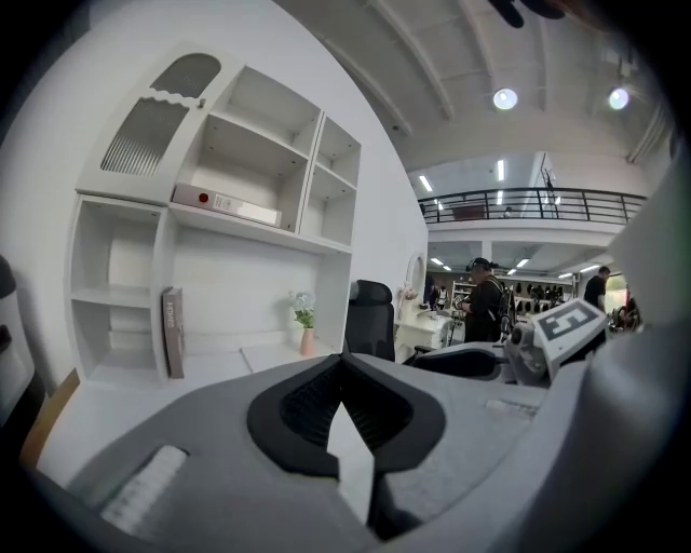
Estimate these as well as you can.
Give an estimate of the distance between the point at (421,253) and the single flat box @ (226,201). About 220 cm
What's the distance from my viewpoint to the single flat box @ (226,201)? About 38 cm
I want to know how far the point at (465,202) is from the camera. About 366 cm
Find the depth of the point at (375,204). About 132 cm
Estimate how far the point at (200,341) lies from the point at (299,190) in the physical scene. About 73 cm
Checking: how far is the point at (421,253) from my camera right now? About 209 cm
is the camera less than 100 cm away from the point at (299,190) Yes
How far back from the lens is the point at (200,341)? About 51 cm
